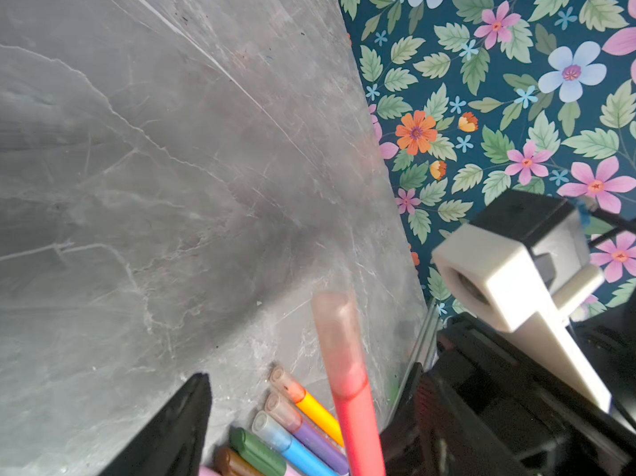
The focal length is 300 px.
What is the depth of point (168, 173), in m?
0.224
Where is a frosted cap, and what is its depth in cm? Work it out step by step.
Position in the image: (267, 430)
Edges: (254, 418), (287, 447)
Span in pixels = √((287 − 254)² + (447 − 418)²) = 44 px
True span ≈ 3.7 cm
Depth = focal length × true span ÷ span in pixels = 300 × 3.7 ÷ 44 = 25.2 cm
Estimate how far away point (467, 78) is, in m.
0.592
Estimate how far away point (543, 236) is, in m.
0.104
